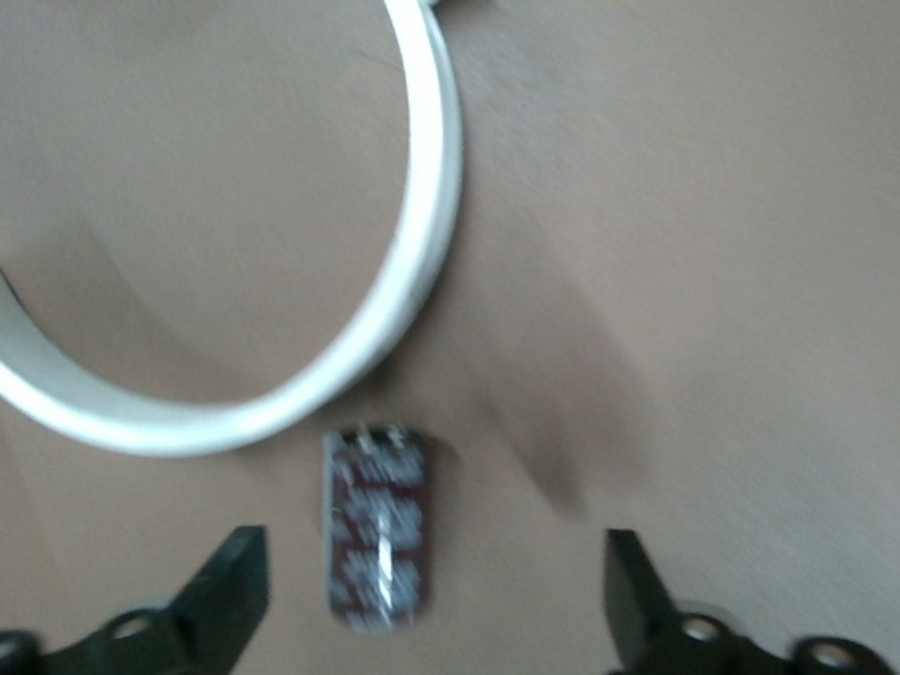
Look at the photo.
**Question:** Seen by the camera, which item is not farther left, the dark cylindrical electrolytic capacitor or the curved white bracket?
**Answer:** the dark cylindrical electrolytic capacitor

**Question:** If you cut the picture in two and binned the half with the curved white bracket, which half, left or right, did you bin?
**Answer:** left

